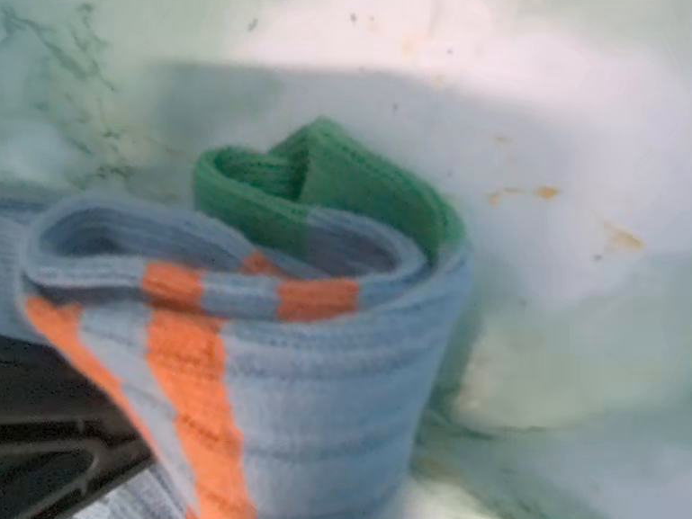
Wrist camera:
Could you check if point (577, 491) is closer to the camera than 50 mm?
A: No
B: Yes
A

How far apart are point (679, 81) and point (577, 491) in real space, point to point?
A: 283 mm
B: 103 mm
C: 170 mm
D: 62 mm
D

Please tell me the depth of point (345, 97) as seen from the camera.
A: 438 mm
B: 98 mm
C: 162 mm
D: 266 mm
B

